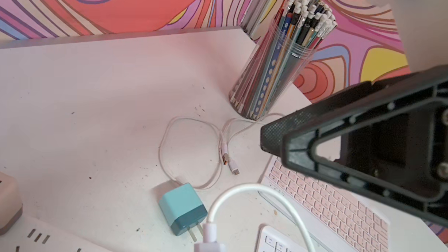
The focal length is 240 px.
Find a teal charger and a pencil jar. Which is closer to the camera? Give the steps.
Teal charger: at (182, 206), depth ≈ 27.8 cm
Pencil jar: at (279, 59), depth ≈ 37.2 cm
Comparison: 27.8 < 37.2
Closer: teal charger
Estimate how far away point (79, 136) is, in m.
0.303
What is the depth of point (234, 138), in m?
0.412
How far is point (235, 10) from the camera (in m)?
0.653
